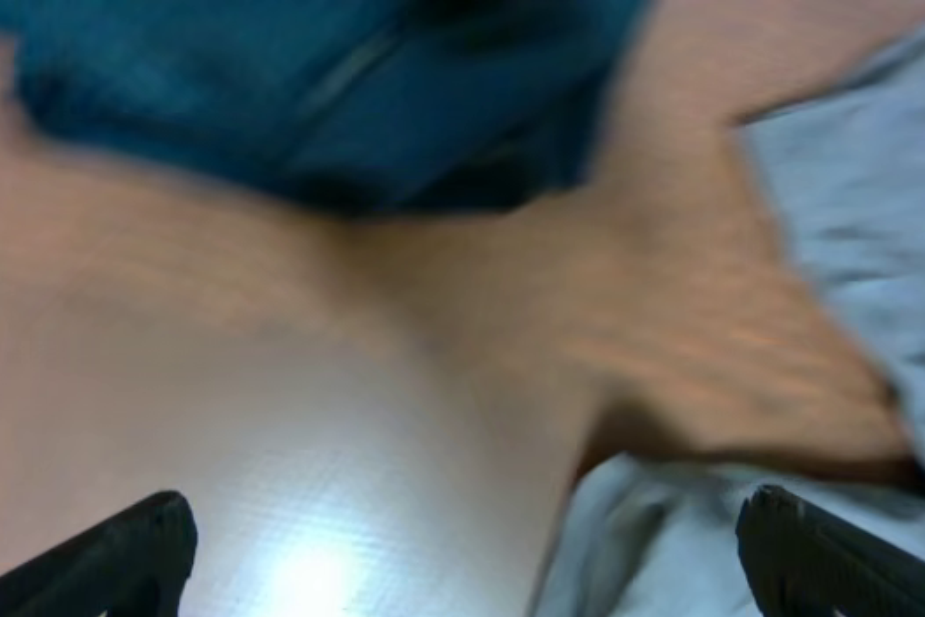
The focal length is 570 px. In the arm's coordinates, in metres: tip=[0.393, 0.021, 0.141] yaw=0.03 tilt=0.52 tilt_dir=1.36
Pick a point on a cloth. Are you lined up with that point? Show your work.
Cloth: pixel (371, 106)
Spot straight below the gripper: (417, 414)
Error right in the image ≈ -0.019 m
Error up in the image ≈ 0.101 m
Image right, in the arm's axes = (cos(yaw), sin(yaw)) = (cos(0.03), sin(0.03)) = (1.000, 0.030)
Image up, in the arm's axes = (-sin(yaw), cos(yaw)) = (-0.030, 1.000)
Move = error right · image right + error up · image up = -0.019 · (1.000, 0.030) + 0.101 · (-0.030, 1.000) = (-0.022, 0.100) m
Goal = tip + move = (0.393, 0.021) + (-0.022, 0.100) = (0.371, 0.121) m
Distance to move = √((-0.022)² + 0.100²) = 0.102 m
Lined up (within 0.02 m)? 0.102 ≥ 0.02, so no
